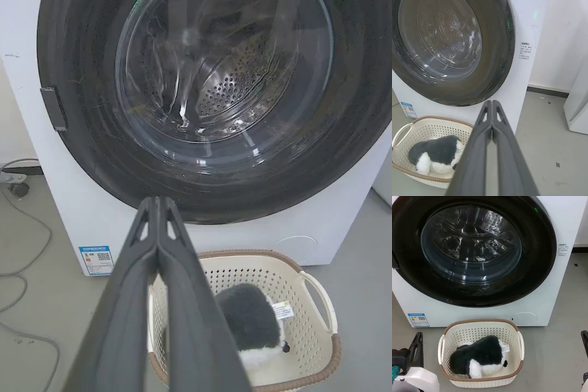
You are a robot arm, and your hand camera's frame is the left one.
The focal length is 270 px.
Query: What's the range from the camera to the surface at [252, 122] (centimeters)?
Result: 47.6
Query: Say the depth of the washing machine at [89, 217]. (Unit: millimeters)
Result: 515
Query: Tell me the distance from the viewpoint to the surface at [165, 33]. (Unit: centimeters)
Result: 36.9
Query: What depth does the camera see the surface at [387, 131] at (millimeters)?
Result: 461
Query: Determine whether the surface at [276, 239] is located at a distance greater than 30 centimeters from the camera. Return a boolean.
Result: True
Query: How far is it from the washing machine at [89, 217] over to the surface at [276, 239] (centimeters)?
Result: 40.1
